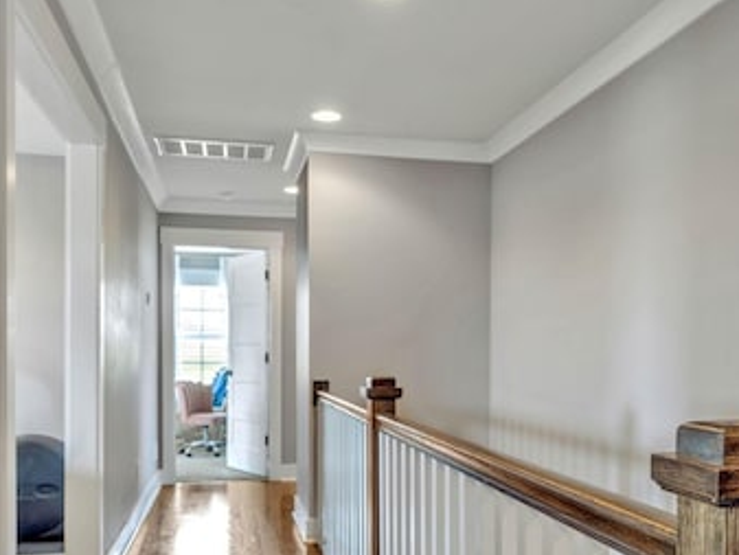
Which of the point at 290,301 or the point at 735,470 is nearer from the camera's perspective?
the point at 735,470

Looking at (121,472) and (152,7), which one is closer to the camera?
(152,7)

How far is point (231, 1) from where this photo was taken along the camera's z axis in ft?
9.52

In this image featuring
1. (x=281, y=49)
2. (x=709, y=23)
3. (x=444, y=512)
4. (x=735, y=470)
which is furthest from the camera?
(x=281, y=49)

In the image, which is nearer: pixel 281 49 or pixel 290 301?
pixel 281 49

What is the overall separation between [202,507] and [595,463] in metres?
3.29

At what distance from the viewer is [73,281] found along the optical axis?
3.53 meters

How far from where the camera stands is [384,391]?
2508mm

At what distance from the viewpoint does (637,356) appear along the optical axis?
9.66 ft

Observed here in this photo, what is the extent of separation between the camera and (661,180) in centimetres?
287

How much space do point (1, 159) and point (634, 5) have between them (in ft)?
7.05

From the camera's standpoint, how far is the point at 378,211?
4.64 metres

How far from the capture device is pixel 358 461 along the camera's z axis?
289 cm

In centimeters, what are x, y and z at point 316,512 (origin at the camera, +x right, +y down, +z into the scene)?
(-30, 138, 443)

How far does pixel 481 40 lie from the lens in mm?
3168

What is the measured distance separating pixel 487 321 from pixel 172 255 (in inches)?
125

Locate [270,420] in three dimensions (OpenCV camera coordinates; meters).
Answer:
(-0.85, 1.26, 6.76)

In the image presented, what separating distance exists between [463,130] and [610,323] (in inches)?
67.9

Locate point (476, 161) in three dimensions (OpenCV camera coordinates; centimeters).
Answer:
(68, -72, 477)

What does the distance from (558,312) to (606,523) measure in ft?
9.46

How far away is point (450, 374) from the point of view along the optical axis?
4607 millimetres

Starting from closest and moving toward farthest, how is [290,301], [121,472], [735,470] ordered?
1. [735,470]
2. [121,472]
3. [290,301]

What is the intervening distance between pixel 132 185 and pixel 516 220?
2.36 metres
